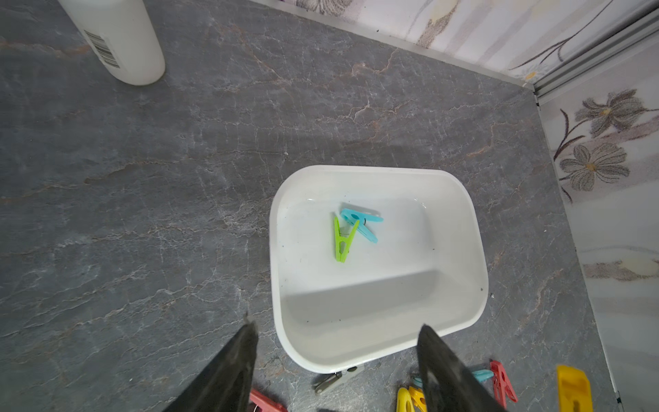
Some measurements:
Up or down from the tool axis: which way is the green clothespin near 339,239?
Down.
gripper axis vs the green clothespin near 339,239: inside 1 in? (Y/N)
N.
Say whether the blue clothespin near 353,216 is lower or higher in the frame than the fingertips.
Higher.
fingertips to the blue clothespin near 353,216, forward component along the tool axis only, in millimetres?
180 mm.
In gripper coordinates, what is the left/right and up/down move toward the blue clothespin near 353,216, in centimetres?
Right by 2.4 cm; down by 5.1 cm.
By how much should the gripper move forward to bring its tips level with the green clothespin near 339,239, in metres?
0.153 m.
